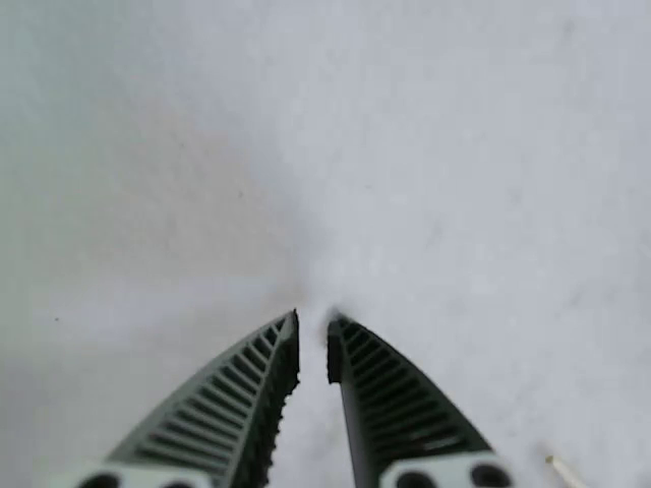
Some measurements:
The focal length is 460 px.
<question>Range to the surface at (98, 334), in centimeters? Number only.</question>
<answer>16.5</answer>
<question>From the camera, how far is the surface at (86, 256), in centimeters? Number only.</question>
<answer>16.1</answer>
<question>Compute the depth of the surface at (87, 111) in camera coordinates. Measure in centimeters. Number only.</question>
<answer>15.5</answer>
